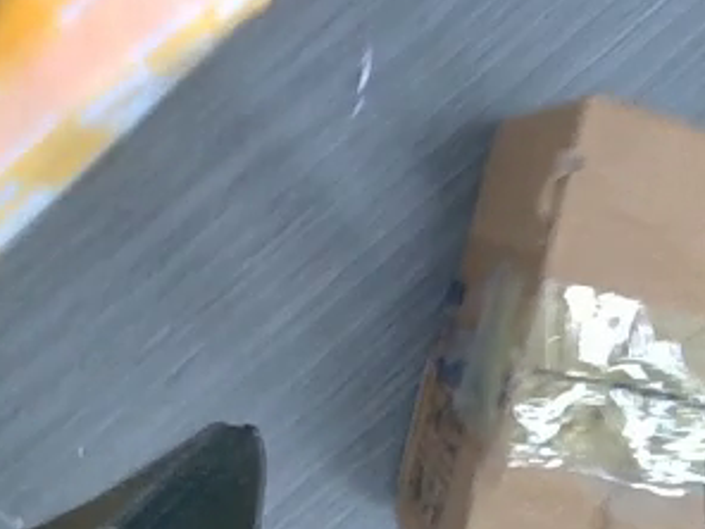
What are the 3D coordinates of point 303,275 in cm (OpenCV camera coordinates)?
(-1.6, 0.4, 32.6)

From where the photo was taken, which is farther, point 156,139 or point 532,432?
point 156,139

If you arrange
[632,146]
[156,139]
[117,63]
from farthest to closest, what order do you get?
[156,139], [117,63], [632,146]

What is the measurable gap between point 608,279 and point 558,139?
40mm

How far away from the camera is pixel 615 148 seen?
0.24 metres

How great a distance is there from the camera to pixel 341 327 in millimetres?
328

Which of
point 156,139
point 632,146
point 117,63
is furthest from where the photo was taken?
point 156,139

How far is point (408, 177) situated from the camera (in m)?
0.33

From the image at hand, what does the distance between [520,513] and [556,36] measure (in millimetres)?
170

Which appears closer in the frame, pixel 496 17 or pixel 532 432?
pixel 532 432

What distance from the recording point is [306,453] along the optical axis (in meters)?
0.33

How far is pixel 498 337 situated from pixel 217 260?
4.29 inches

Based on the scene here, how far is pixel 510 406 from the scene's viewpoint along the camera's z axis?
9.50 inches

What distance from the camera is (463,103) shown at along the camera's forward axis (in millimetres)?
325

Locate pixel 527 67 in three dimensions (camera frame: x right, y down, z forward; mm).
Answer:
(61, -68, 326)

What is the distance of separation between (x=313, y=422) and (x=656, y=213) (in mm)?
147

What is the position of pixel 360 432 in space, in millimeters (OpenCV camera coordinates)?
(4, 60, 332)

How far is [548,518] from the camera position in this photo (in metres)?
0.24

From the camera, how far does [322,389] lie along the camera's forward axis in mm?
330

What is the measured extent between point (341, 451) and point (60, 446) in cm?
9.2

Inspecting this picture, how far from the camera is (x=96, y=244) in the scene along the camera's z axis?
319mm

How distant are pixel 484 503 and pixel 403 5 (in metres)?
0.17

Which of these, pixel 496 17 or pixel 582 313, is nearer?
pixel 582 313
